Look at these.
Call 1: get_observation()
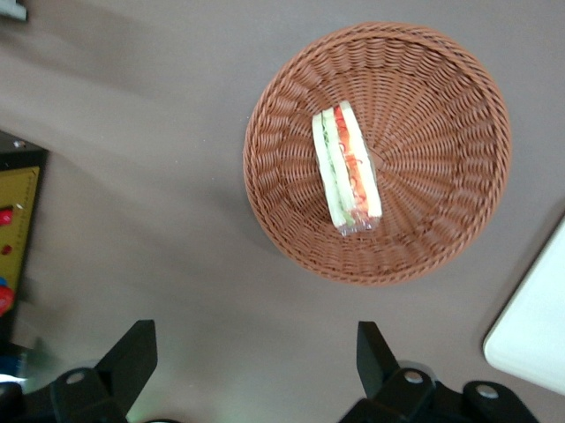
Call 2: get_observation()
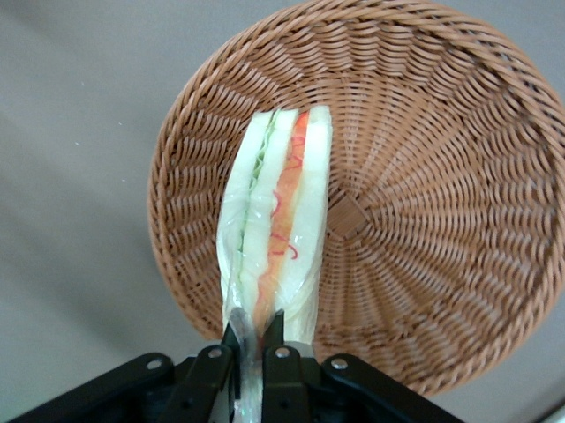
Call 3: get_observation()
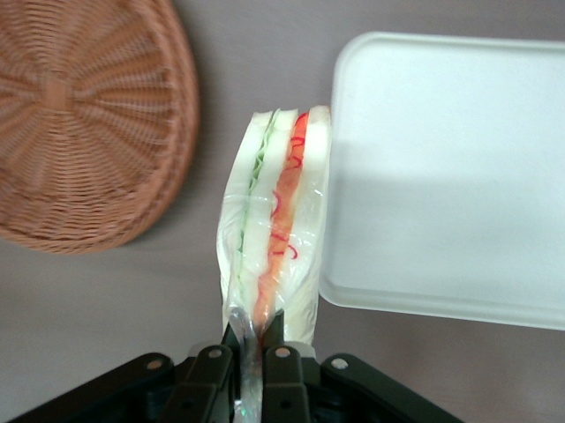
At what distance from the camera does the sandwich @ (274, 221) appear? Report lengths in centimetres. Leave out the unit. 15.6
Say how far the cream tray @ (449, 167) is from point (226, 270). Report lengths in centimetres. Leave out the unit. 25.9
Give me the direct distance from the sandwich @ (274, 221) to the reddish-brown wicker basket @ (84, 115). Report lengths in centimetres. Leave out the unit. 27.2
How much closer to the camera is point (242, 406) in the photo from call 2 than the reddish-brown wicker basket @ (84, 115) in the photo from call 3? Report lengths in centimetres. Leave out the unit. 19.5
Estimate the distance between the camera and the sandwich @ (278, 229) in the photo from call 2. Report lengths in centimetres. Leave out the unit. 15.7
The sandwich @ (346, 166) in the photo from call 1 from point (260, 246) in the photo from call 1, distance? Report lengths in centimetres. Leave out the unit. 18.5
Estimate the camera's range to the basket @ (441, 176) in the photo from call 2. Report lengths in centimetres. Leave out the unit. 25.5
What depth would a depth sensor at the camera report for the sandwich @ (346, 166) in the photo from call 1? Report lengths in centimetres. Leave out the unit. 34.9
